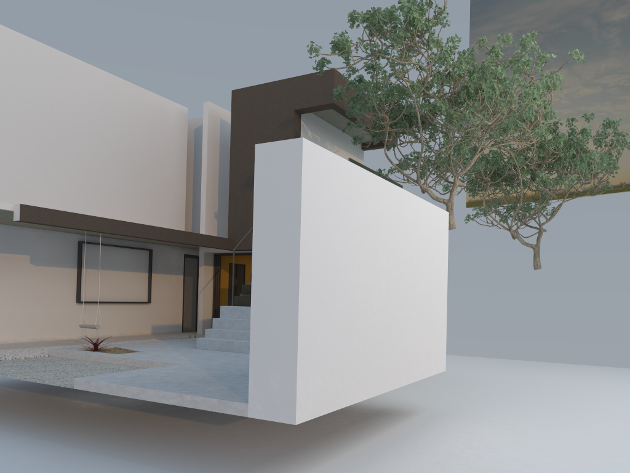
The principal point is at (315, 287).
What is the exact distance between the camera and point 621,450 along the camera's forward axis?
6.29 m

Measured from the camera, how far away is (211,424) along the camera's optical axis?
23.3 ft

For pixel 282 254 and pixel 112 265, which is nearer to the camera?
pixel 282 254

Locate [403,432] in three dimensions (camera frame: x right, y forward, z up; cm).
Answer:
(113, 691, -183)

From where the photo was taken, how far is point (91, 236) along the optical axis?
1161cm

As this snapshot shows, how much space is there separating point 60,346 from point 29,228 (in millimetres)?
2437

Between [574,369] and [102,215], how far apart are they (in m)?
12.0

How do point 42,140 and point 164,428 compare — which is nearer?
point 164,428

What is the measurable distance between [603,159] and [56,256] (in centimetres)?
1249

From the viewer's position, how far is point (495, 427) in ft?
24.0

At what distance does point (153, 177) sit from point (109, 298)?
317 centimetres

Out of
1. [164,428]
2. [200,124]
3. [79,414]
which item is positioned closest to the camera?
[164,428]

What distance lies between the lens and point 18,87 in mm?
10179

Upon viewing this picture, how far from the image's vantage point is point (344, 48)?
7.95 meters

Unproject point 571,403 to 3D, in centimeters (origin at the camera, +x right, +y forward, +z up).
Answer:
(433, 915, -195)

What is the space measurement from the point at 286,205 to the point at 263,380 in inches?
58.6

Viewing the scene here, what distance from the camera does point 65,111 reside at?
36.2 feet

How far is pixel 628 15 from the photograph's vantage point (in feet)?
60.5

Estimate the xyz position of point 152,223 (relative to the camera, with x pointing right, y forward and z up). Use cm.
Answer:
(-391, 1307, 154)

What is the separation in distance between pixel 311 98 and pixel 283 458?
27.5ft

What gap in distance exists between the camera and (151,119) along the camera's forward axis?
13.0 m

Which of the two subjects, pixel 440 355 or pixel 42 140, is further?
pixel 42 140

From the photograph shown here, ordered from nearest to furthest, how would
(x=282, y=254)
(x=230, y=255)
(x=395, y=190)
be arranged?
1. (x=282, y=254)
2. (x=395, y=190)
3. (x=230, y=255)
